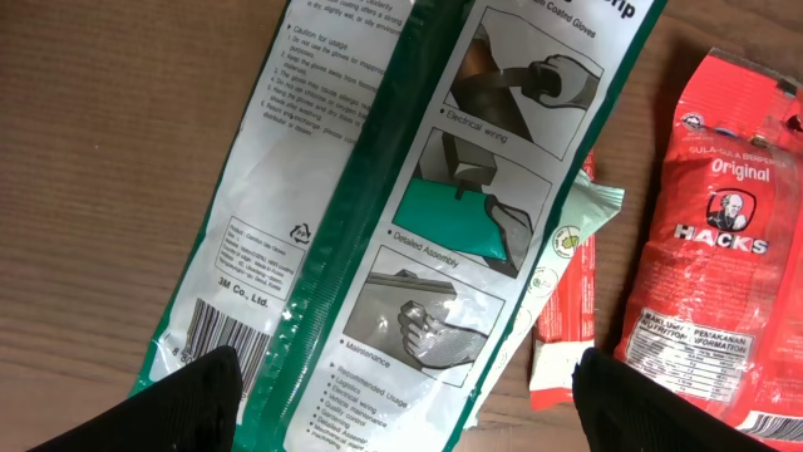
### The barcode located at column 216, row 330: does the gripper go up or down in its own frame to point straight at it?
down

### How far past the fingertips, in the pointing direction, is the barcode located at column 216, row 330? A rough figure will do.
55 mm

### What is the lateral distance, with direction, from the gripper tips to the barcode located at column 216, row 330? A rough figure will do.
74 mm left

